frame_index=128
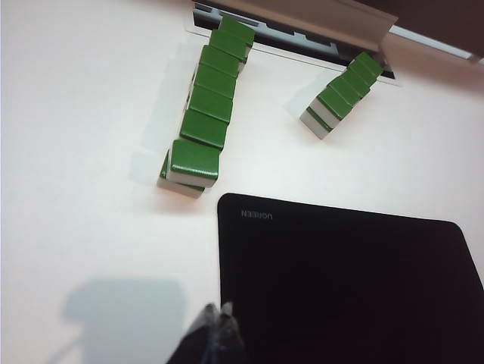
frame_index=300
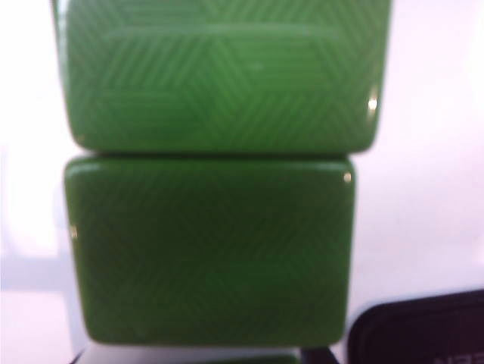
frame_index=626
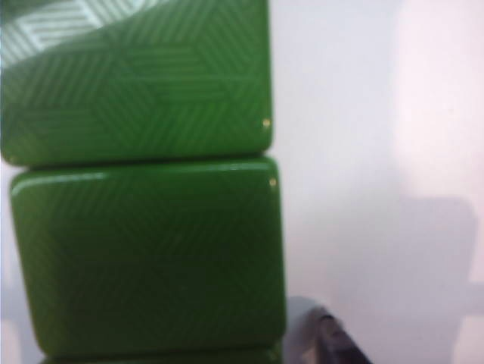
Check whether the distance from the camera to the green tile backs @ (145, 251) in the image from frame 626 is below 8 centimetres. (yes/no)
Yes
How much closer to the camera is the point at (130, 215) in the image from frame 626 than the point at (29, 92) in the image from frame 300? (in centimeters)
3.5 centimetres
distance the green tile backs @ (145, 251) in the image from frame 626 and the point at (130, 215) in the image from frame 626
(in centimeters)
0.6 centimetres
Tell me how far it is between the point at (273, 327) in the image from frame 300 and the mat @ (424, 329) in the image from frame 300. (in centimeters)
7.0 centimetres
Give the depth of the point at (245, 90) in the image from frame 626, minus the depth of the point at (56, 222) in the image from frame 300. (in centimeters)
-4.7 centimetres
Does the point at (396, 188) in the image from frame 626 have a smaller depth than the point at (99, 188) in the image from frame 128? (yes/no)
Yes
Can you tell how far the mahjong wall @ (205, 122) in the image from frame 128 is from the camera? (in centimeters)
33.4 centimetres
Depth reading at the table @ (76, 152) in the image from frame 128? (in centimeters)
31.2 centimetres
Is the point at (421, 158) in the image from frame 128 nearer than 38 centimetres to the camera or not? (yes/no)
No
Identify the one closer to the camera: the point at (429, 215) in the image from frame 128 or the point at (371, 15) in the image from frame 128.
The point at (429, 215) in the image from frame 128
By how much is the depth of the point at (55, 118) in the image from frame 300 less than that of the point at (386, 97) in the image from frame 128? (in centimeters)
49.3 centimetres
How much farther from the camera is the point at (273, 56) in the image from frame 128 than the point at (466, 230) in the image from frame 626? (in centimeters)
40.4 centimetres
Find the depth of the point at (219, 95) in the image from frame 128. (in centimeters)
35.9 centimetres
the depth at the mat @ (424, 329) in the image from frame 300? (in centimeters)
10.2 centimetres
